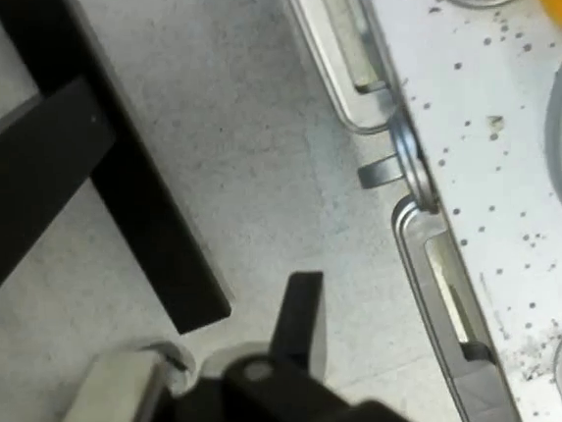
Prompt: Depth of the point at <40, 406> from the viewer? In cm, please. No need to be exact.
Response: Somewhere near 104 centimeters.

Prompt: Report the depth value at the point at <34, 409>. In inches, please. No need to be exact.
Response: I'd say 41 inches.

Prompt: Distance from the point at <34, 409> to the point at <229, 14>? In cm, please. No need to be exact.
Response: Somewhere around 60 centimeters.

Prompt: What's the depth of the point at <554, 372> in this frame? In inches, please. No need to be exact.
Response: Maybe 13 inches.

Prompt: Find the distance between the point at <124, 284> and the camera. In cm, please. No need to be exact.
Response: Roughly 97 centimeters.

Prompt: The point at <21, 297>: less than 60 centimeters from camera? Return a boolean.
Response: false

